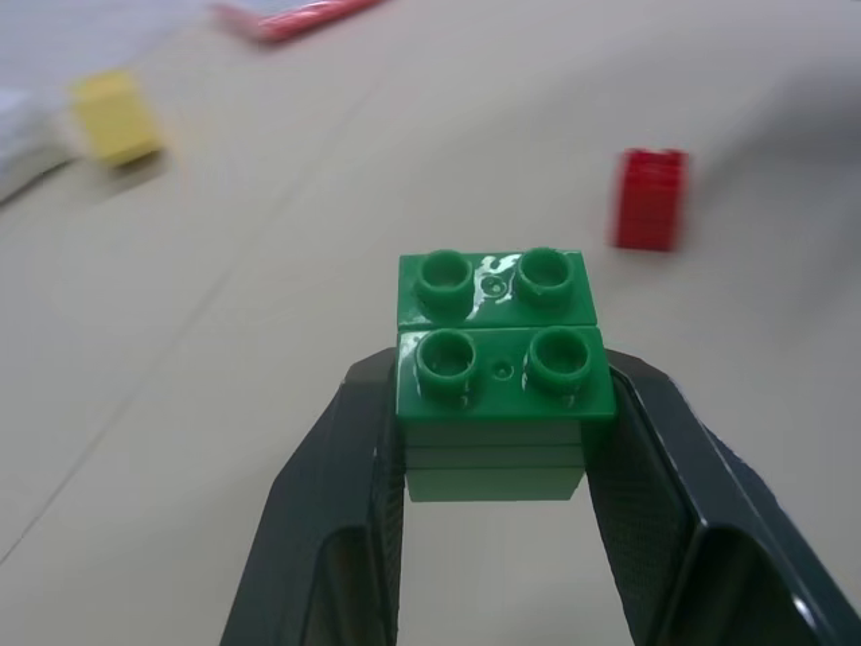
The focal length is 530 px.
The red cube has a width of 3.0 centimeters.
The span of the red cube along its longest direction is 4.7 centimeters.
